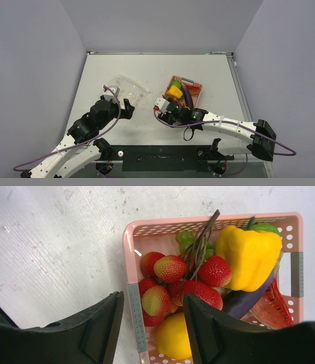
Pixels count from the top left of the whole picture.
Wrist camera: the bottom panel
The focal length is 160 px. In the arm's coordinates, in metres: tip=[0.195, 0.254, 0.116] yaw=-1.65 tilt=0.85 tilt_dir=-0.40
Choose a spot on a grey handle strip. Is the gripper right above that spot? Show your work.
Grey handle strip: at (136, 316)
Going straight down, the gripper lands at: (135, 284)
Gap right in the image: about -0.009 m
Gap up in the image: about -0.028 m
Image right, in the arm's axes = (cos(yaw), sin(yaw)) = (cos(-1.65), sin(-1.65)) = (-0.079, -0.997)
Image up, in the arm's axes = (-sin(yaw), cos(yaw)) = (0.997, -0.079)
Move = gap right * image right + gap up * image up = -0.009 * (-0.079, -0.997) + (-0.028) * (0.997, -0.079) = (-0.027, 0.011) m
Target = tip + move = (0.195, 0.254) + (-0.027, 0.011) = (0.168, 0.265) m
Length of the move = sqrt((-0.027)^2 + 0.011^2) = 0.029 m
Lined up (within 0.02 m)? 0.029 >= 0.02, so no
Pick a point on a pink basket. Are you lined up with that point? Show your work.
Pink basket: at (130, 260)
Going straight down, the gripper lands at: (135, 284)
Gap right in the image: about -0.016 m
Gap up in the image: about 0.032 m
Image right, in the arm's axes = (cos(yaw), sin(yaw)) = (cos(-1.65), sin(-1.65)) = (-0.079, -0.997)
Image up, in the arm's axes = (-sin(yaw), cos(yaw)) = (0.997, -0.079)
Move = gap right * image right + gap up * image up = -0.016 * (-0.079, -0.997) + 0.032 * (0.997, -0.079) = (0.033, 0.013) m
Target = tip + move = (0.195, 0.254) + (0.033, 0.013) = (0.228, 0.267) m
Length of the move = sqrt(0.033^2 + 0.013^2) = 0.035 m
Lined up (within 0.02 m)? 0.035 >= 0.02, so no
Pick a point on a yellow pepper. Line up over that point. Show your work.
Yellow pepper: at (249, 256)
Going straight down, the gripper lands at: (135, 284)
Gap right in the image: about 0.127 m
Gap up in the image: about 0.037 m
Image right, in the arm's axes = (cos(yaw), sin(yaw)) = (cos(-1.65), sin(-1.65)) = (-0.079, -0.997)
Image up, in the arm's axes = (-sin(yaw), cos(yaw)) = (0.997, -0.079)
Move = gap right * image right + gap up * image up = 0.127 * (-0.079, -0.997) + 0.037 * (0.997, -0.079) = (0.027, -0.130) m
Target = tip + move = (0.195, 0.254) + (0.027, -0.130) = (0.222, 0.124) m
Length of the move = sqrt(0.027^2 + (-0.130)^2) = 0.133 m
Already lined up (within 0.02 m)? 0.133 >= 0.02, so no
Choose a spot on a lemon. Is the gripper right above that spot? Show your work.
Lemon: at (174, 338)
Going straight down, the gripper lands at: (135, 284)
Gap right in the image: about 0.048 m
Gap up in the image: about -0.073 m
Image right, in the arm's axes = (cos(yaw), sin(yaw)) = (cos(-1.65), sin(-1.65)) = (-0.079, -0.997)
Image up, in the arm's axes = (-sin(yaw), cos(yaw)) = (0.997, -0.079)
Move = gap right * image right + gap up * image up = 0.048 * (-0.079, -0.997) + (-0.073) * (0.997, -0.079) = (-0.077, -0.042) m
Target = tip + move = (0.195, 0.254) + (-0.077, -0.042) = (0.118, 0.212) m
Length of the move = sqrt((-0.077)^2 + (-0.042)^2) = 0.088 m
Lined up (within 0.02 m)? 0.088 >= 0.02, so no
